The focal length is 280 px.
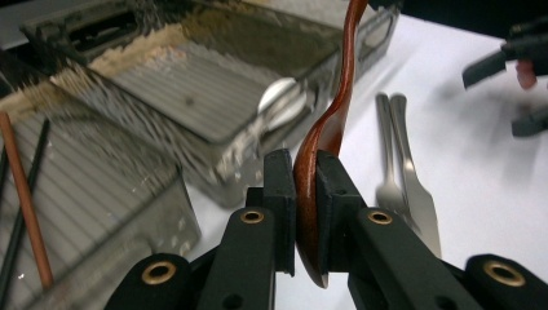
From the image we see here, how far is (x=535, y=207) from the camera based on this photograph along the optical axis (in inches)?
9.13

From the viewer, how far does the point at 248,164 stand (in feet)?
0.66

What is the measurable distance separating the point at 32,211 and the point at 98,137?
0.228 feet

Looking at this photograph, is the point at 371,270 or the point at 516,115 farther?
the point at 516,115

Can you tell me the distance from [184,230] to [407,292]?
15.3cm

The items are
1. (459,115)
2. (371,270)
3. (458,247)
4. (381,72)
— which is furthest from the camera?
(381,72)

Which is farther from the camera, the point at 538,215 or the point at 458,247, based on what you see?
the point at 538,215

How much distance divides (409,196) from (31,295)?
0.27m

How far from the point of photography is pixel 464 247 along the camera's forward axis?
0.21 meters

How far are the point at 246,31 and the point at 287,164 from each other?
0.26 m

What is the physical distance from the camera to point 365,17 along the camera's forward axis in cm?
37.9

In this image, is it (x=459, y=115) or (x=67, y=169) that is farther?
(x=459, y=115)

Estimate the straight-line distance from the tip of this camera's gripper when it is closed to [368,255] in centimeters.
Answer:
5.4

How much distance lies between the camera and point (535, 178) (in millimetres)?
252

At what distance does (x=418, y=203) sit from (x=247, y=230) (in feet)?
0.66

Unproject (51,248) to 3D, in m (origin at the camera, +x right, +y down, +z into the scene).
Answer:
(-0.156, 0.066, 0.195)

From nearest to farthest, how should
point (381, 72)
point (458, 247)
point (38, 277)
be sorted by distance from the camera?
point (38, 277) < point (458, 247) < point (381, 72)

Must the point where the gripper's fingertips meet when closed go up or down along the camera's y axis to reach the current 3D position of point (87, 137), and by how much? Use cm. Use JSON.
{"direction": "up", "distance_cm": 2.2}

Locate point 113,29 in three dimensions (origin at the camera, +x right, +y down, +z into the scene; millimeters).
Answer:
(-190, -148, 328)

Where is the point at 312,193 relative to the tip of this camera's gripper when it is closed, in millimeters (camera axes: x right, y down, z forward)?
(3, 5, -23)

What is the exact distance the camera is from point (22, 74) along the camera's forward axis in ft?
0.78

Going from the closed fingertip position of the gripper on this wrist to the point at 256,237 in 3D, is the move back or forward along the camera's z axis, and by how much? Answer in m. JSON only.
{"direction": "back", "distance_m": 0.049}

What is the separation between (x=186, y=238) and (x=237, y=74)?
0.22m

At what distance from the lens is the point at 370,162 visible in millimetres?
260

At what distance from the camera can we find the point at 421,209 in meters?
0.22

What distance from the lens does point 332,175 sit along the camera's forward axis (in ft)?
0.29

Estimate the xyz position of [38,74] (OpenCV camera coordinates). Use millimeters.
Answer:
(-178, -61, 210)
